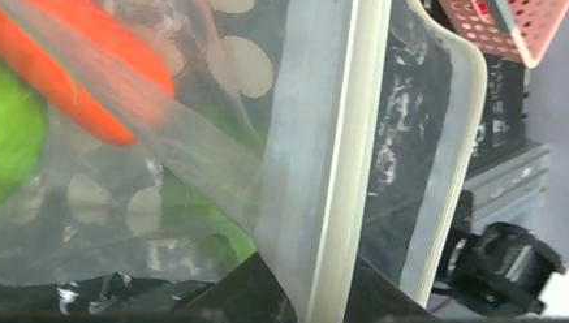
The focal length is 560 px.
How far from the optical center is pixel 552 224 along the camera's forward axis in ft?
2.63

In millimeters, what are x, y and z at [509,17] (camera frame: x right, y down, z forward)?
(206, -131, 497)

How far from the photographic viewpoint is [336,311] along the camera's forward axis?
0.08 m

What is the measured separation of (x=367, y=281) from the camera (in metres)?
0.09

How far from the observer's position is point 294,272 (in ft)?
0.31

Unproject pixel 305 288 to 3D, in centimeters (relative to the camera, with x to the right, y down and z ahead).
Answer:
(0.3, 1.9, 8.4)

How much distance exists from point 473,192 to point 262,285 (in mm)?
637

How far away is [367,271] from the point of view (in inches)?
3.85

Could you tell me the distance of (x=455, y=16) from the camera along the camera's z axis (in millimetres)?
556

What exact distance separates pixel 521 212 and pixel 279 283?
2.508 feet

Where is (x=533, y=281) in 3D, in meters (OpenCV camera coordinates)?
(0.231, 0.112, 0.508)

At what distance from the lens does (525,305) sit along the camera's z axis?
50.2cm

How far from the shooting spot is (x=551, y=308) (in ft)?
1.65

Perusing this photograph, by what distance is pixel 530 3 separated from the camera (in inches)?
23.01
